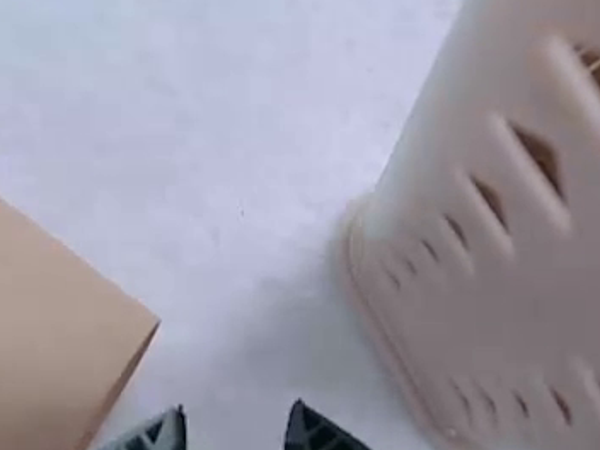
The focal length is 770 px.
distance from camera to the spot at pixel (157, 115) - 18 centimeters
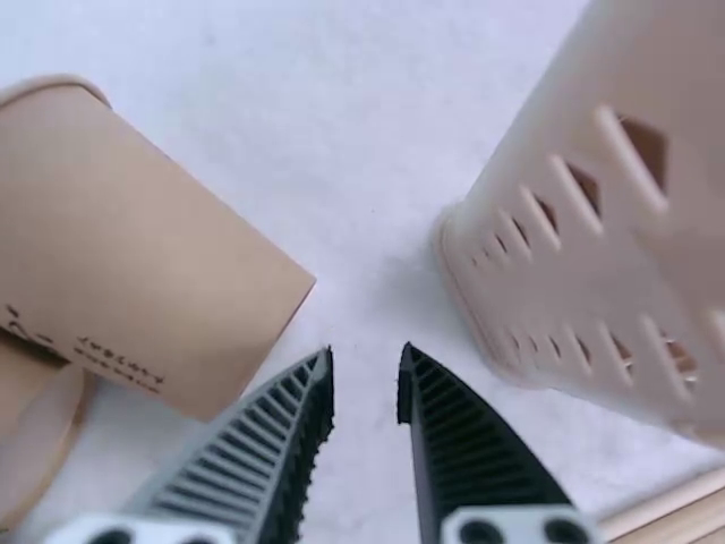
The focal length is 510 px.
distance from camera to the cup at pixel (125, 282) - 12 centimeters
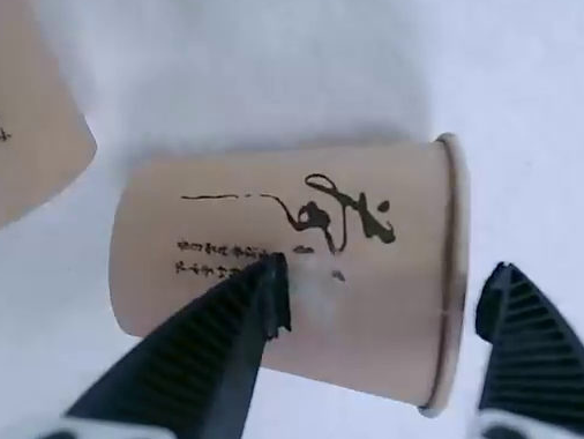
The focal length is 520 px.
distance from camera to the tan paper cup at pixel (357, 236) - 13 centimeters
